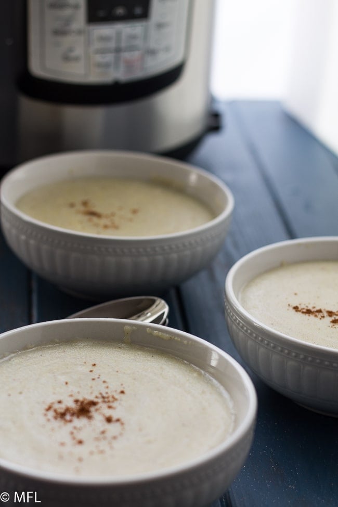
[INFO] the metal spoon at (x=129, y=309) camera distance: 62.5 centimeters
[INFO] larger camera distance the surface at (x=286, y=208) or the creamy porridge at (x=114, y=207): The surface at (x=286, y=208)
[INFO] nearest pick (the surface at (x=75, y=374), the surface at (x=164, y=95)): The surface at (x=75, y=374)
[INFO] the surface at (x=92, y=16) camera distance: 73.5 centimeters
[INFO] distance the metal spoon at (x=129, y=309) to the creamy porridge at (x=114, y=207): 10.3 centimeters
